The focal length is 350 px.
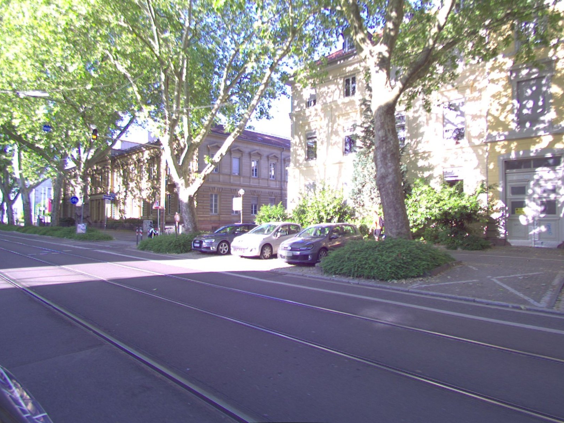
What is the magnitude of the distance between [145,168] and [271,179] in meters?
16.4

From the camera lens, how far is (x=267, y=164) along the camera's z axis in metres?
42.6

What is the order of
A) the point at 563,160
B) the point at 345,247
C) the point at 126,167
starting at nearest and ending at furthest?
the point at 345,247, the point at 563,160, the point at 126,167

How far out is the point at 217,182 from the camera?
3770 centimetres

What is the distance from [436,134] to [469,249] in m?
7.66

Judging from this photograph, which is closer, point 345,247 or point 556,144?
point 345,247

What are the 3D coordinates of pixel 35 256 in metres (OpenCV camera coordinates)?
(-10.44, 1.85, 15.17)

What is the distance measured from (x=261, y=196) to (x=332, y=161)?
1732 centimetres

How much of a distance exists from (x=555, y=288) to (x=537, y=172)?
1100 centimetres

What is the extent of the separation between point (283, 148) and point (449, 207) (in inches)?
1182

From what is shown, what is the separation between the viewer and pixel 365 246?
1077 cm

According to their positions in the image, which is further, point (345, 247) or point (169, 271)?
point (345, 247)

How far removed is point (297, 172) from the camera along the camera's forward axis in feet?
90.4

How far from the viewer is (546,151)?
16330mm

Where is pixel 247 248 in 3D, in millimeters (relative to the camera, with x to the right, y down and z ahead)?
(-1352, 1434, 14051)

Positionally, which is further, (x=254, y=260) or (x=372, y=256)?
(x=254, y=260)

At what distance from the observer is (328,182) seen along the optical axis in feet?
84.1

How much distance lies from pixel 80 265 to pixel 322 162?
18.0m

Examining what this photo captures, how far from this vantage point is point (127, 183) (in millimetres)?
48942

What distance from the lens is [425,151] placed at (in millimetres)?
20681

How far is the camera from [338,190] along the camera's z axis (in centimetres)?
2491

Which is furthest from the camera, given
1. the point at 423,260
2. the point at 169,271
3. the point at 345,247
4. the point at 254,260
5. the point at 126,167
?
the point at 126,167

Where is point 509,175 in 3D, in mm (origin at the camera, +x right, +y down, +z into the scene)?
(11541, -1800, 17595)
